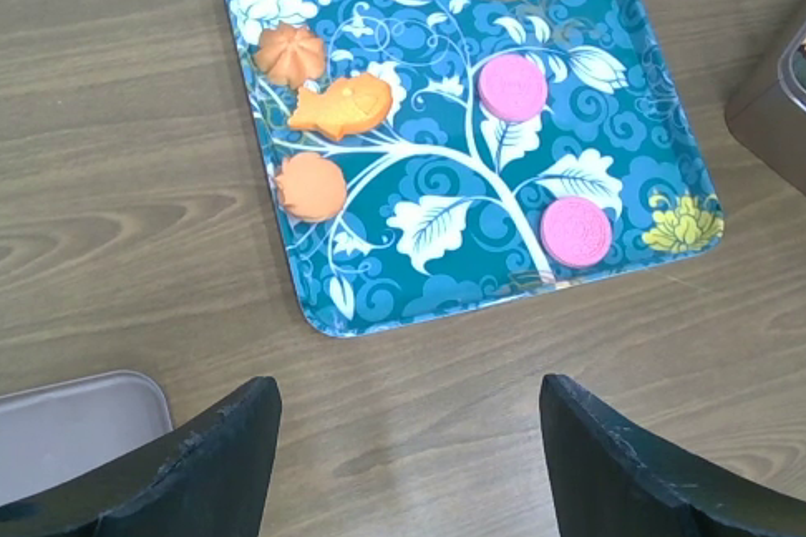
Euclidean the pink cookie at <511, 85>–the grey container at <801, 140>:
7.3 inches.
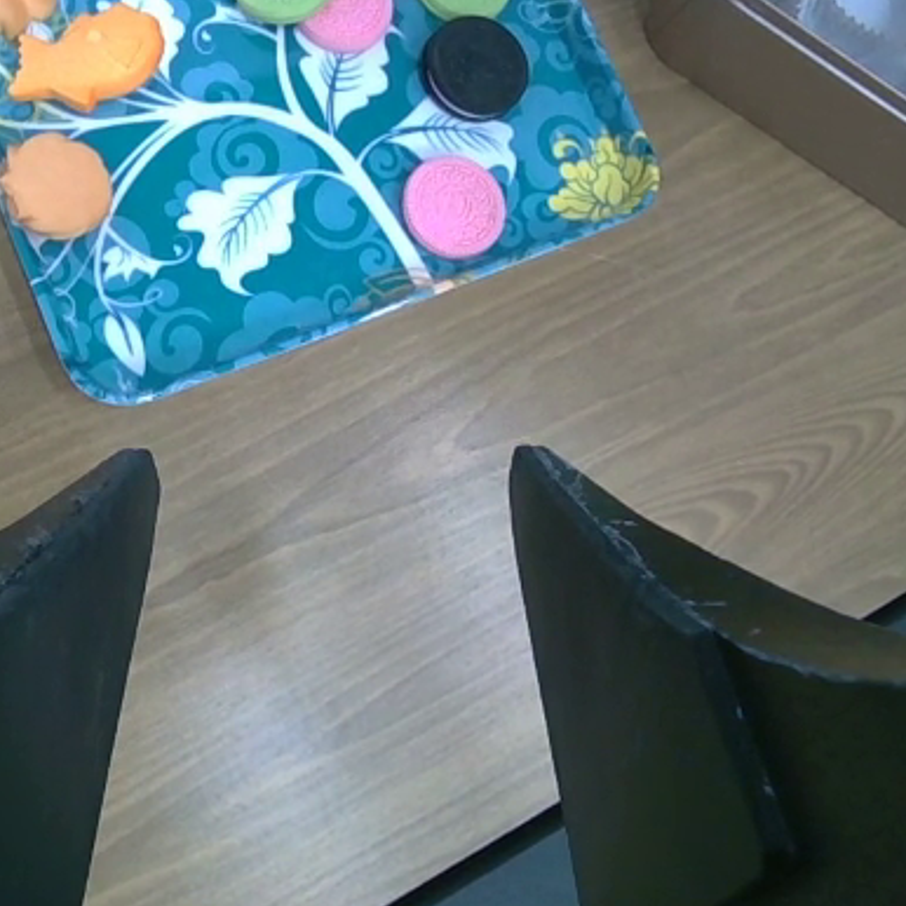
Euclidean the grey container at <712, 26>–the pink cookie at <451, 200>:
5.8 inches.
